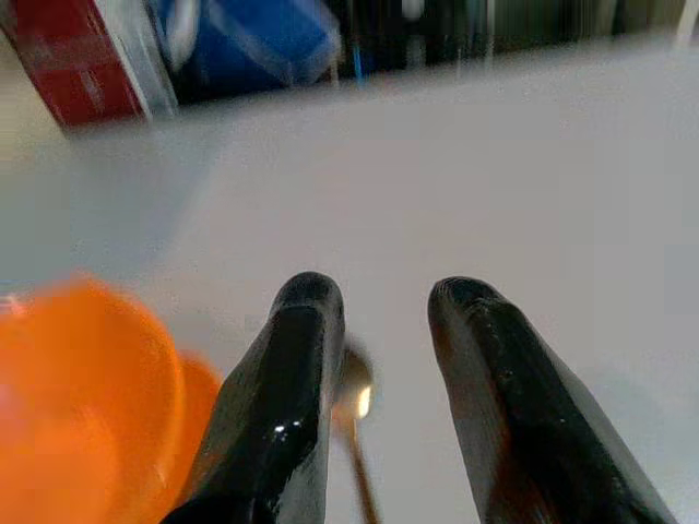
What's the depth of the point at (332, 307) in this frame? Approx. 8.8cm
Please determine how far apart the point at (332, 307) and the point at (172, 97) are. Approx. 73.0cm
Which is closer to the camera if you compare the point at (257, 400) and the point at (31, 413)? The point at (257, 400)
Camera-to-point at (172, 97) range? Approx. 70.6cm
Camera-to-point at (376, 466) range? Approx. 19.6cm
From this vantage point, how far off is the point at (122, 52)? Approx. 64.2cm
